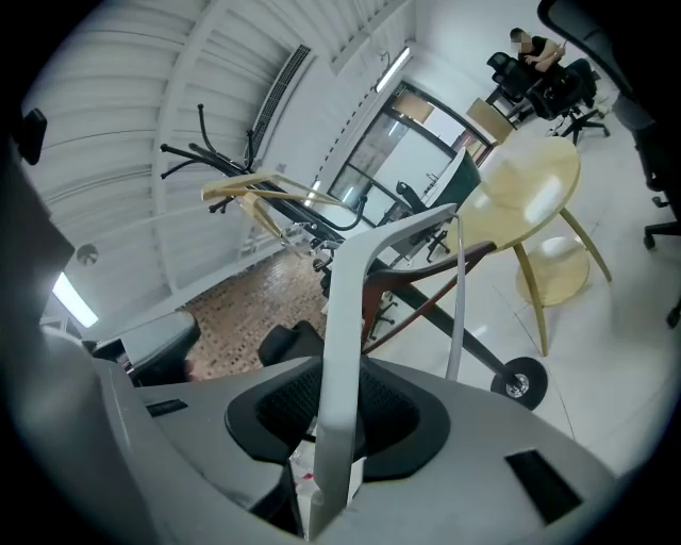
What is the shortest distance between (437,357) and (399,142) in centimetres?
598.7

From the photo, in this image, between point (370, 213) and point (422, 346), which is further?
point (370, 213)

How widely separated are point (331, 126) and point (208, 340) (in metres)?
5.80

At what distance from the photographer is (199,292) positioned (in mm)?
2812

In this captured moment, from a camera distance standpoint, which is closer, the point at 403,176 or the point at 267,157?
the point at 267,157

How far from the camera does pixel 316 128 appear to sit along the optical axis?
3253 millimetres

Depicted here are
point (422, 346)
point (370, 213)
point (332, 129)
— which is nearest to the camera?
point (422, 346)

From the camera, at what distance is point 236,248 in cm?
393.1

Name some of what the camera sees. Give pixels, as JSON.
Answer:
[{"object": "white hanger", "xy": [352, 320]}]

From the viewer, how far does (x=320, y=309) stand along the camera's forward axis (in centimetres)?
443.0

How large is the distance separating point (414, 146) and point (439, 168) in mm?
1093

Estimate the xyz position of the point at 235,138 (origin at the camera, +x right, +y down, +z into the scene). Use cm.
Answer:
(-164.0, -216.6, 193.4)

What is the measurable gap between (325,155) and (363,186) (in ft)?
5.50

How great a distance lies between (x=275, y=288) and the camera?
4.04m

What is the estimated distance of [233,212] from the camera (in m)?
3.06

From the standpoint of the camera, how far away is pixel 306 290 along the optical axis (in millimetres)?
4655

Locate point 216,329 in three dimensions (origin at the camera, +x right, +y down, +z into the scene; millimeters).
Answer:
(-2286, 1054, 2596)

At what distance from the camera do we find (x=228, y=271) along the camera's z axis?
3.54 metres
